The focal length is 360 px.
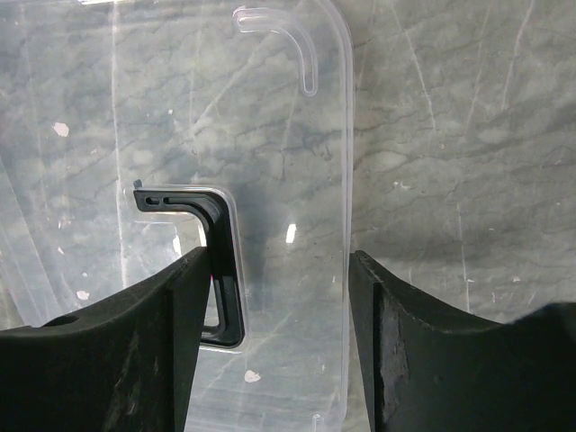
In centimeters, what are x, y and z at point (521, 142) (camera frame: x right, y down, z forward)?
(8.2, -2.5, 12.6)

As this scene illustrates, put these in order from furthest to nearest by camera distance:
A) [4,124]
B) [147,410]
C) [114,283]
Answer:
1. [114,283]
2. [4,124]
3. [147,410]

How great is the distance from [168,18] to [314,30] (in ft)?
0.180

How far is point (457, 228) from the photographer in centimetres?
14.4

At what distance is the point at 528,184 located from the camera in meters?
0.132

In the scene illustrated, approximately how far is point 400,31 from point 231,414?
8.87 inches

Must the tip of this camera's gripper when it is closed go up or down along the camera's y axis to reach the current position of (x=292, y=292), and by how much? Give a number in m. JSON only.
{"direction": "down", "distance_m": 0.022}

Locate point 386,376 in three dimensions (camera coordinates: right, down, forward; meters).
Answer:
(0.024, 0.043, 0.093)

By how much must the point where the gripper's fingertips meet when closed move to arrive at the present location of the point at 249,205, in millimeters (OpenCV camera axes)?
(-17, -20, 7)

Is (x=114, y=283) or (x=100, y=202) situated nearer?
(x=100, y=202)

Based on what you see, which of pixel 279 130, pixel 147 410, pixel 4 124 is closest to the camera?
pixel 147 410

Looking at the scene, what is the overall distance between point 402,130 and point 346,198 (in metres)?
0.034

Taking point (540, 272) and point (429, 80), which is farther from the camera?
point (540, 272)

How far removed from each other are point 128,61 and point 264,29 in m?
0.057

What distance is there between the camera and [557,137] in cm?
12.4

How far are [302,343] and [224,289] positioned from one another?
0.057 m

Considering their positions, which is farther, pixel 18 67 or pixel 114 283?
pixel 114 283

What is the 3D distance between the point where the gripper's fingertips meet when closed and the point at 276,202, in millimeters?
22

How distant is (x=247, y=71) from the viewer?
0.437 feet

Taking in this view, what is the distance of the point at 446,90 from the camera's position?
0.406 feet

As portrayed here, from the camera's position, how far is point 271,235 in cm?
16.1

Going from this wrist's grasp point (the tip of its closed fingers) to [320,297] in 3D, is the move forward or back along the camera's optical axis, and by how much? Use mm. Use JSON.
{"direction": "forward", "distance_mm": 20}

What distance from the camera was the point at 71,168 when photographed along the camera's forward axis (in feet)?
0.543

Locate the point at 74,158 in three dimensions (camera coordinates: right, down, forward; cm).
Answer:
(-10.3, -2.5, 16.3)

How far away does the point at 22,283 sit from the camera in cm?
20.5

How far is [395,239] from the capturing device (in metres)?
0.151
